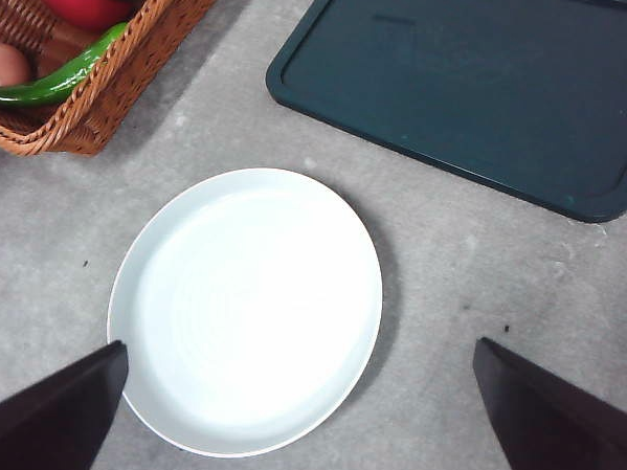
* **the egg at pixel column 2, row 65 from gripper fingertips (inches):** 17.1
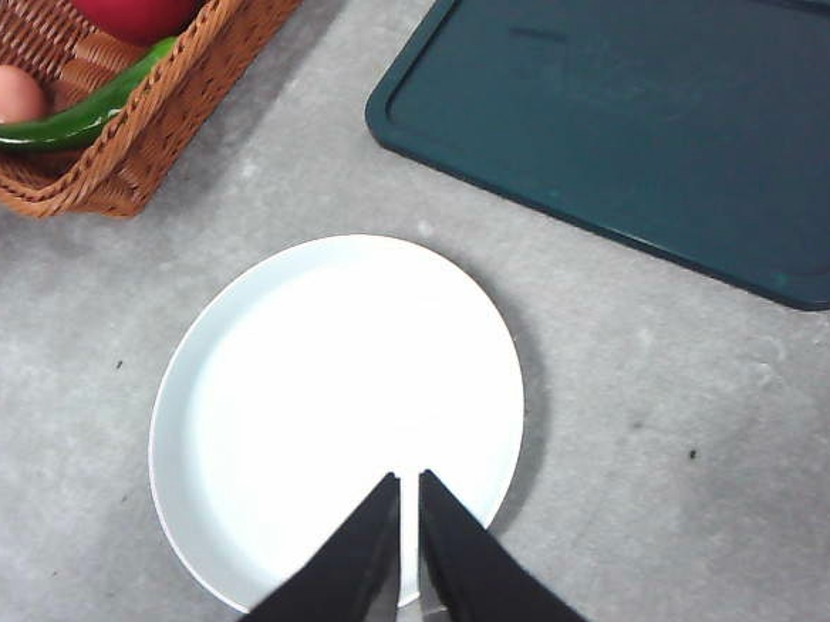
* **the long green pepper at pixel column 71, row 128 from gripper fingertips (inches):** 14.9
